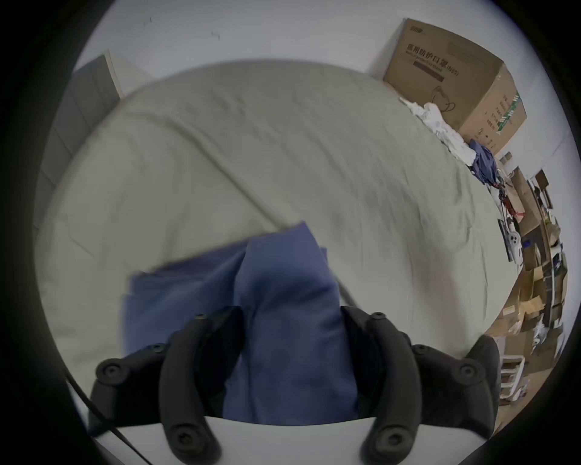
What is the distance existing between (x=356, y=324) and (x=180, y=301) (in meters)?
0.156

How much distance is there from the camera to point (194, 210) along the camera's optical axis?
0.182 metres

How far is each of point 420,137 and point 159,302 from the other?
0.649 m

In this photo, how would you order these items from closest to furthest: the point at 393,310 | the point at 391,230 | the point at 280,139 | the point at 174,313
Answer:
the point at 174,313 → the point at 393,310 → the point at 391,230 → the point at 280,139

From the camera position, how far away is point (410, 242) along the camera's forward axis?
200mm

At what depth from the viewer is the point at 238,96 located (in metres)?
0.310

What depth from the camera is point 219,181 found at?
0.664 ft

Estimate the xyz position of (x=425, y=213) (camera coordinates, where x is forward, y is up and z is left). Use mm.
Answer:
(226, 32, -220)

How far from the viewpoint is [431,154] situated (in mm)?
317

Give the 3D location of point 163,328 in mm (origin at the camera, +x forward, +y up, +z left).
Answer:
(125, -97, 130)

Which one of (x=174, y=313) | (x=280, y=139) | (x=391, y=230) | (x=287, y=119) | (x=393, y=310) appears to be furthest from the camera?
(x=287, y=119)

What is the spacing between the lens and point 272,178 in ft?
0.697

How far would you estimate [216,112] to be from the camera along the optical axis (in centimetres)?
27.3

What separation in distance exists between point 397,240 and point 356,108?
1.179ft

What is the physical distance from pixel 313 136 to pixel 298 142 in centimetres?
3.3

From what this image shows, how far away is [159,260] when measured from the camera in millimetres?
153

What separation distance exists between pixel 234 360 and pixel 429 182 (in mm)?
405

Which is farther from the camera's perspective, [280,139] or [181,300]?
[280,139]

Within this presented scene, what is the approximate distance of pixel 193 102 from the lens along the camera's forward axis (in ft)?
0.969

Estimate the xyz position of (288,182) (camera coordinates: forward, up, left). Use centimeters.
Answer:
(21.2, 6.5, 0.3)

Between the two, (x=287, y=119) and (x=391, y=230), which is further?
(x=287, y=119)

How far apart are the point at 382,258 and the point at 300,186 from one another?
13.5 cm

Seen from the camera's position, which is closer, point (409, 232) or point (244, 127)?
point (409, 232)
